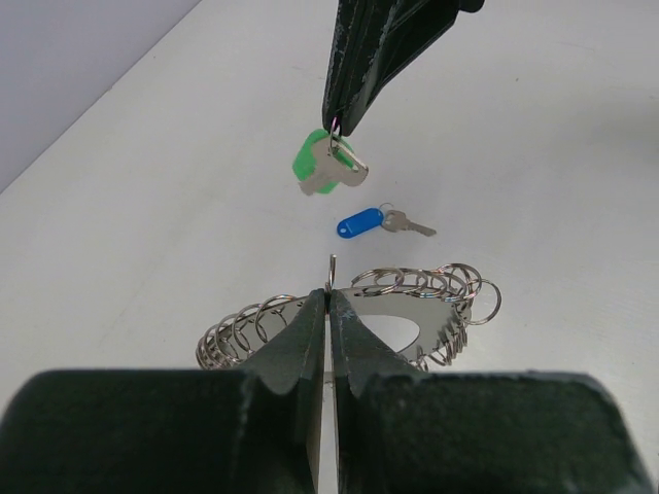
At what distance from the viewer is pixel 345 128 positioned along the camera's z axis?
15.1 centimetres

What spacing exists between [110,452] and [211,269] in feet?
1.25

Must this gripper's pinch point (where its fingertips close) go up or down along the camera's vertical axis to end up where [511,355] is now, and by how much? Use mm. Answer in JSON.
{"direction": "down", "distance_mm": 65}

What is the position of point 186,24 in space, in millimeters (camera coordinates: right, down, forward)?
(-228, -361, 629)

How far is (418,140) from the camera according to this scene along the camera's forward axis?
451 mm

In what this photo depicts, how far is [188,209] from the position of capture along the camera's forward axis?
1.441 ft

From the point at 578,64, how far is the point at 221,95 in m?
0.45

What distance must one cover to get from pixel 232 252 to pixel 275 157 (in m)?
0.13

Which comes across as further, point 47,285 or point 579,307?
point 47,285

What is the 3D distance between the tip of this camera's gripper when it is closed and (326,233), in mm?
256

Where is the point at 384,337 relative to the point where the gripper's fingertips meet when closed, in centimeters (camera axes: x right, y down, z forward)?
(4.7, 5.4, 19.5)

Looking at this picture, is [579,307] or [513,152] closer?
[579,307]

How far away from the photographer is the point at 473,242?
38.0 centimetres

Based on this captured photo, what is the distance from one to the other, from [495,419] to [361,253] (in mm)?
356

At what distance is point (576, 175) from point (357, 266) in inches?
9.50

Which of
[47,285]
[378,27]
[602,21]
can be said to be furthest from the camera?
[602,21]

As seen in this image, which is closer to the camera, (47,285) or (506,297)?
(506,297)

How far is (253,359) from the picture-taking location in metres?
0.08

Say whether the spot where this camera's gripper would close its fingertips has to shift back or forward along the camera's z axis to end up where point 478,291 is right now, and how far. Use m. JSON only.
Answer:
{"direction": "forward", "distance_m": 0.198}

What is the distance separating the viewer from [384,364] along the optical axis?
0.08 m

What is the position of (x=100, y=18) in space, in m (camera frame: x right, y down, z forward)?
(-0.305, -0.310, 0.526)

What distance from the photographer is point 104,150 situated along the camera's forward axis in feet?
1.65

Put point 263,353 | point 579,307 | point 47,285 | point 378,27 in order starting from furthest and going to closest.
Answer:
point 47,285 > point 579,307 > point 378,27 > point 263,353

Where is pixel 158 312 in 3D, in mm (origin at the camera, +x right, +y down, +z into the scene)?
(-164, 56, 380)

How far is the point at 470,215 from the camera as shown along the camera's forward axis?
394 mm

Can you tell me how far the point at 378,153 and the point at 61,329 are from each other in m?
0.37

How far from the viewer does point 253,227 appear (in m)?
0.42
